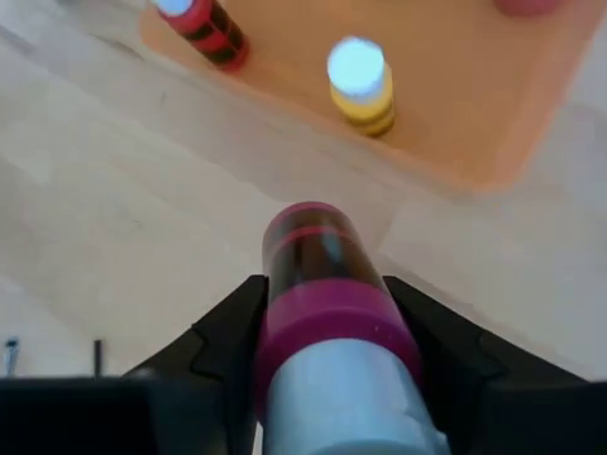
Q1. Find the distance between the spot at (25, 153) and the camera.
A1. 37.2 cm

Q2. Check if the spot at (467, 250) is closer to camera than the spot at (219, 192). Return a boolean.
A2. true

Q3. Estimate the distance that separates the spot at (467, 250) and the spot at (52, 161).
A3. 35.6 cm

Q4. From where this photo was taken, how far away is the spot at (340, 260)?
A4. 9.0 cm

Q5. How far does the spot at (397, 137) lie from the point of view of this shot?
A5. 28.8 cm

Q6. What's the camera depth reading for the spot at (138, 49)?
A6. 34.4 cm

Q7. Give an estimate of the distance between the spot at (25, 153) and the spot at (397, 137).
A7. 33.5 cm

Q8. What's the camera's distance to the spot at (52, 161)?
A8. 36.3 cm

